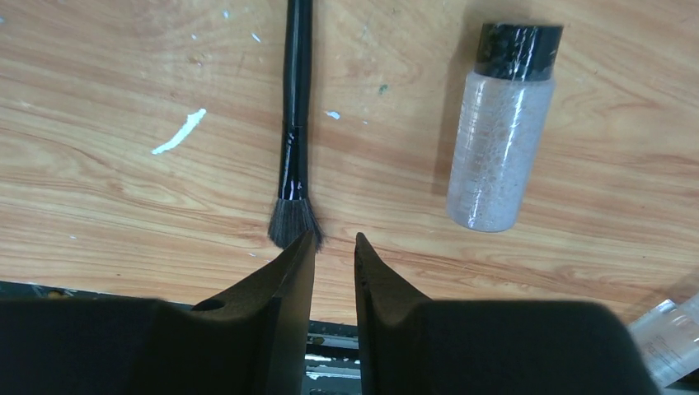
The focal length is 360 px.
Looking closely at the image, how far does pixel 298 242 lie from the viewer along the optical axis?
0.425 feet

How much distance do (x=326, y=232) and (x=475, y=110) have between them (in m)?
0.100

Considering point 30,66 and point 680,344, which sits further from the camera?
point 680,344

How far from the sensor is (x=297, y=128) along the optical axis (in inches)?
6.45

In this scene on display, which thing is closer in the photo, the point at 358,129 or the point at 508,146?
the point at 508,146

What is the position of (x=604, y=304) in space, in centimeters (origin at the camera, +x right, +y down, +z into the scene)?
(19.2, 8.1, 26.0)

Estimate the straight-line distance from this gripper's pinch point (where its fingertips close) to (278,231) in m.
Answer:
0.053

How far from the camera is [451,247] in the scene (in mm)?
215

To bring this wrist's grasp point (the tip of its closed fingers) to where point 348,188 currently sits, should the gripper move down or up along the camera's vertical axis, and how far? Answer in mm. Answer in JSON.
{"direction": "up", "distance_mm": 23}

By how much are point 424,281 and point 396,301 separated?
0.520 feet

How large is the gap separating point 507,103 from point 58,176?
0.667 ft

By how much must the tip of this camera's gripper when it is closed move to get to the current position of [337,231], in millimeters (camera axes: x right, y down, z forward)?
(1, 1, 51)

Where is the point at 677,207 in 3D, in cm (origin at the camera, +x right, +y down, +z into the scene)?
(20.8, 0.8, 22.0)

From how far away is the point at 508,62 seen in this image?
0.136 metres

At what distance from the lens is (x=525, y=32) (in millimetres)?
130

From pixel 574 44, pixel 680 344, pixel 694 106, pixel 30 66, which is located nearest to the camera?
pixel 30 66

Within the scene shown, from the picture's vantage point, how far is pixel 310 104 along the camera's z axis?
0.535 ft

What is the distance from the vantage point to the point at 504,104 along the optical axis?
0.140 metres

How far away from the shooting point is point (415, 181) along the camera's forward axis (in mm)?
189

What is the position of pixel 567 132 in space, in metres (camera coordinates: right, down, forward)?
(0.117, -0.033, 0.185)

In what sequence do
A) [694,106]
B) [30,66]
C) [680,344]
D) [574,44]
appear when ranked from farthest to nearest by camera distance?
[680,344]
[694,106]
[574,44]
[30,66]

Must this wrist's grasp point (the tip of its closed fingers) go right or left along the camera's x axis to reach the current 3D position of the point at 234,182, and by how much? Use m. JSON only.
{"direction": "left", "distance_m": 0.050}

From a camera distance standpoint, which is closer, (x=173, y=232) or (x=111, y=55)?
(x=111, y=55)

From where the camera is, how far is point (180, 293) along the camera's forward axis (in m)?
0.210

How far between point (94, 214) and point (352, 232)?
0.134 metres

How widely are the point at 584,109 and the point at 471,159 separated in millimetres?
75

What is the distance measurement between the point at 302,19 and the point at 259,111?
0.044m
